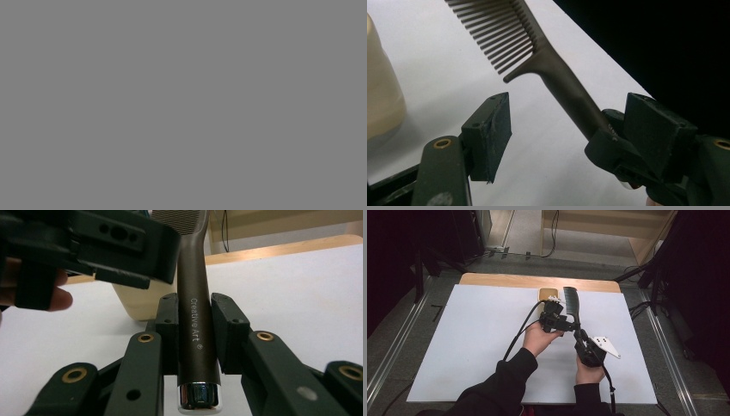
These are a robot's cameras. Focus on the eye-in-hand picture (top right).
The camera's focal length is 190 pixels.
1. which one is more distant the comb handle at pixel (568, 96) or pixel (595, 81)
pixel (595, 81)
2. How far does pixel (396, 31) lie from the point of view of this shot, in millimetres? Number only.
219
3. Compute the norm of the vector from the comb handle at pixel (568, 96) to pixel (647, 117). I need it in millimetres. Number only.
44
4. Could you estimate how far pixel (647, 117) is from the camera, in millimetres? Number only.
83
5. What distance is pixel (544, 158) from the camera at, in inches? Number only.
8.6
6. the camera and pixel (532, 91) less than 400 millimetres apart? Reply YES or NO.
YES
